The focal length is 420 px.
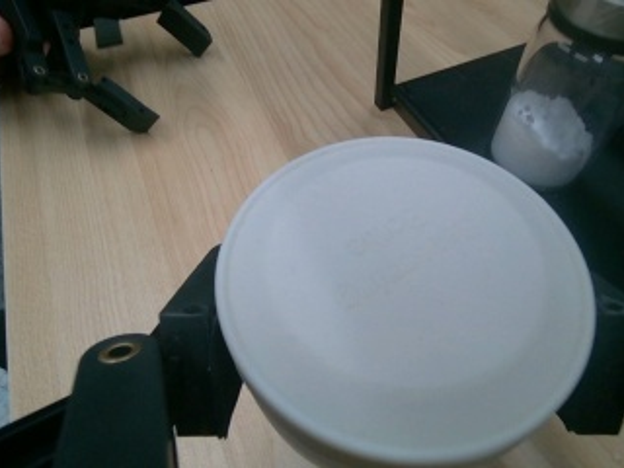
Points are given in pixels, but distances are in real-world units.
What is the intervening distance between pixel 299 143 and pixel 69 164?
0.482ft

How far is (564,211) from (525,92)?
70mm

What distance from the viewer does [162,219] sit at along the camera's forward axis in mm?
250

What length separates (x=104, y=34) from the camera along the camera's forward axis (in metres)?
0.352

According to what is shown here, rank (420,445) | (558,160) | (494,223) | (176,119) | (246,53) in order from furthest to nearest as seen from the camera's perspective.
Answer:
(246,53) → (176,119) → (558,160) → (494,223) → (420,445)

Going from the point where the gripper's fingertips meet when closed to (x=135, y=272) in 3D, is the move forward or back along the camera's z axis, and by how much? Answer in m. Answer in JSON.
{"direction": "forward", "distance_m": 0.118}

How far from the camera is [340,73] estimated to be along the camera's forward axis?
12.84 inches

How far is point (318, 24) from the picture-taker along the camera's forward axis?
36.7cm

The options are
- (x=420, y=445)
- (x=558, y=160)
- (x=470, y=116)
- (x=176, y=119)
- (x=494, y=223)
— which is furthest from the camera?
(x=176, y=119)

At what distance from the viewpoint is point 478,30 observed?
357 mm

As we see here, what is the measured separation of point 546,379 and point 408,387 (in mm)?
20

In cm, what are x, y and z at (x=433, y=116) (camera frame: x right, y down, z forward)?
(8.1, -7.8, 27.5)

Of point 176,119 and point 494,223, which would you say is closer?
point 494,223

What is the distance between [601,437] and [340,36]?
329mm

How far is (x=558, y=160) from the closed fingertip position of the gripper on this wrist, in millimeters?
163

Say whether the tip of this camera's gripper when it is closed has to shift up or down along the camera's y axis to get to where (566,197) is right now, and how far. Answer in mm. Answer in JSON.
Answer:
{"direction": "up", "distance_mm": 29}

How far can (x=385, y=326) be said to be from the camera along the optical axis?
6.6 cm

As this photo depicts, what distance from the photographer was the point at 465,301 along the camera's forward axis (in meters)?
0.068

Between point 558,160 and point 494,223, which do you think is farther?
point 558,160

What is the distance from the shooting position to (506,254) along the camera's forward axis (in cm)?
7.3

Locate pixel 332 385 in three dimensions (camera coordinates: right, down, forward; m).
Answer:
(0.003, 0.021, 0.060)

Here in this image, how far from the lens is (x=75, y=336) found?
210mm

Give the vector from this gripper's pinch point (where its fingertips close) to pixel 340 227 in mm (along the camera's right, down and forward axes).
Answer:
(-11, -10, -33)

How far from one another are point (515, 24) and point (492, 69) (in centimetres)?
9.9

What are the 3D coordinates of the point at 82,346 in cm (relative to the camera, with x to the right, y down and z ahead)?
(-10.8, 5.3, 20.7)

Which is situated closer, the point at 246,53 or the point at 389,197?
the point at 389,197

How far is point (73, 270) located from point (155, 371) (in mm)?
199
